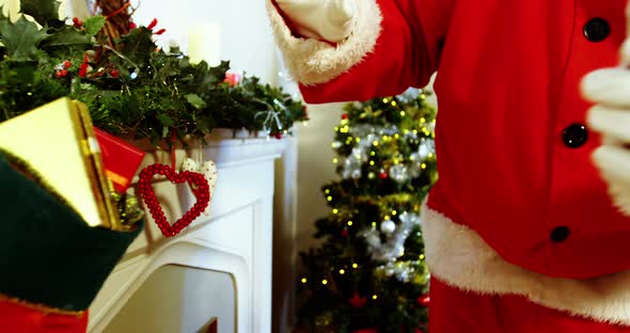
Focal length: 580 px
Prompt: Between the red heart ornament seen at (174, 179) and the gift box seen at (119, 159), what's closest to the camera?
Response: the gift box

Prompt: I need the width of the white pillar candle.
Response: about 80 millimetres

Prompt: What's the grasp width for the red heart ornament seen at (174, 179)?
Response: about 110 millimetres

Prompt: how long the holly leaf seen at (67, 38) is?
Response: about 73 millimetres

